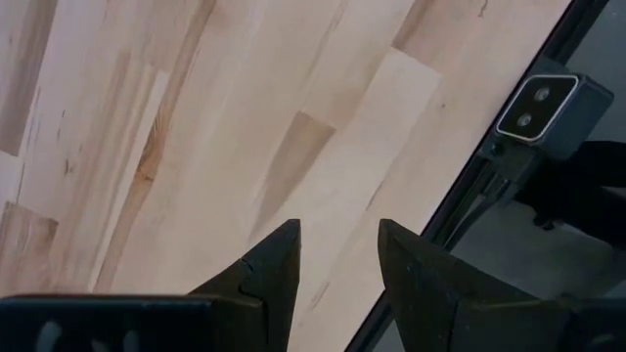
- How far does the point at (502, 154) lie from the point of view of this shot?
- 22.8 centimeters
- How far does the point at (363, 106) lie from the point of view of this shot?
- 23.4 centimeters
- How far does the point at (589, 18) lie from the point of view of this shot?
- 21.5 centimeters
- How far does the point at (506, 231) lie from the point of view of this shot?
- 23.6 centimeters
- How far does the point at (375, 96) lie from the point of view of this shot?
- 23.2 centimeters
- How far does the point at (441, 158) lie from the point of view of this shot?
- 24.3 centimeters
